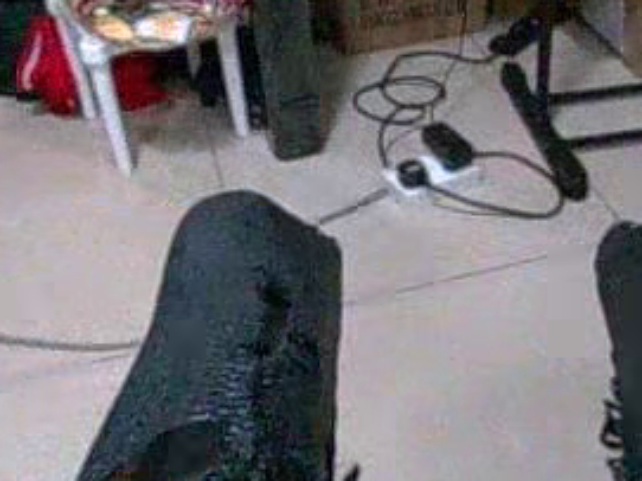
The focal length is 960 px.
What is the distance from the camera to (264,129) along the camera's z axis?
5.390 feet

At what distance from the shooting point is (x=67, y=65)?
165.8 centimetres

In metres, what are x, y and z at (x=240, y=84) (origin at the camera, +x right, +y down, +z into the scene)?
(-0.127, -0.253, 1.557)

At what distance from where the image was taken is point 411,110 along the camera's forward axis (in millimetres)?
1639

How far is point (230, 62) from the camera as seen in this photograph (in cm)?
152.6

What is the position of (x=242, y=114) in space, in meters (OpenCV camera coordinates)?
(-0.126, -0.208, 1.594)

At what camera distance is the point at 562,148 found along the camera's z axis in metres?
1.459

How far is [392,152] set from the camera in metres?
1.550

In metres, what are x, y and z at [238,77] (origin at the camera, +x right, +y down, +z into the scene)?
(-0.131, -0.263, 1.548)

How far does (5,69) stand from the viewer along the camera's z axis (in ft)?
5.818

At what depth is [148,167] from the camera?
5.227 ft

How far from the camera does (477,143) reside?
60.73 inches
